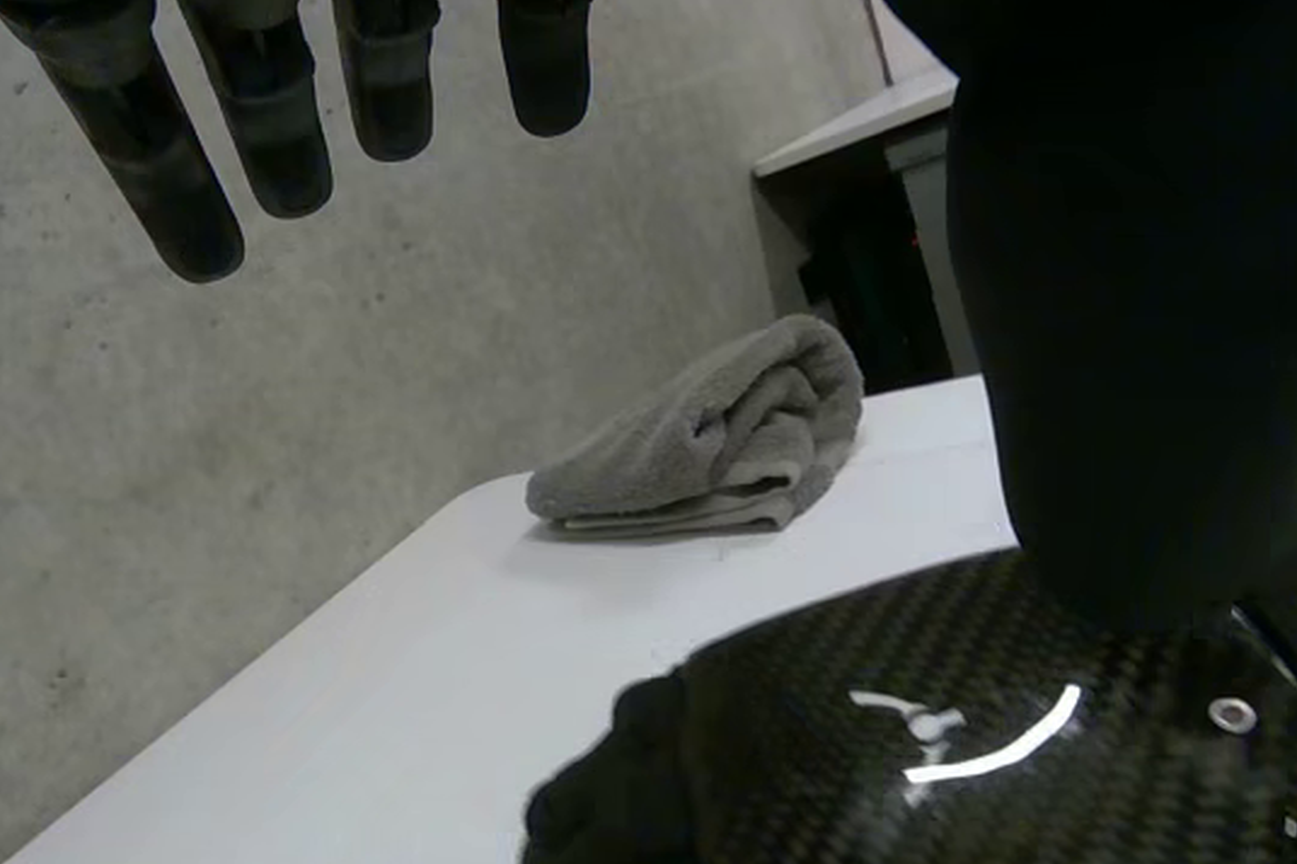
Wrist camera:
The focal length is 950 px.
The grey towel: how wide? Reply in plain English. Best guess: 10.4 centimeters.
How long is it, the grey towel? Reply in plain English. I'd say 20.4 centimeters.
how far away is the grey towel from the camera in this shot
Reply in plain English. 57.5 centimeters or so.
